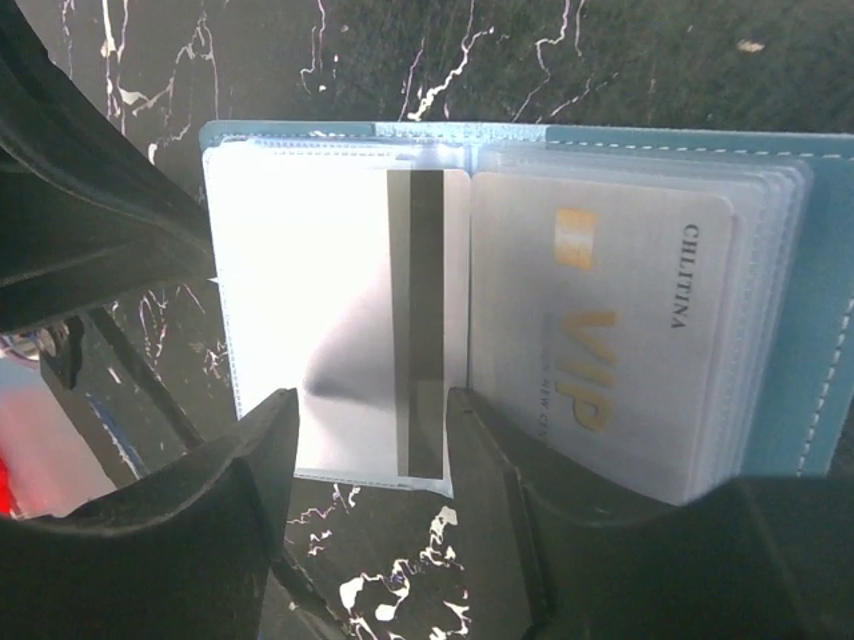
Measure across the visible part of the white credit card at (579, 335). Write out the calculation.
Physical span ≈ 5.2 cm
Opposite edges: (472, 324), (720, 350)
Span in pixels = √((720 - 472)² + (350 - 324)²) = 249 px
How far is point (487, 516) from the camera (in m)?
0.096
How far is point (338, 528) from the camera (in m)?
0.224
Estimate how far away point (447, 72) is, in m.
0.129
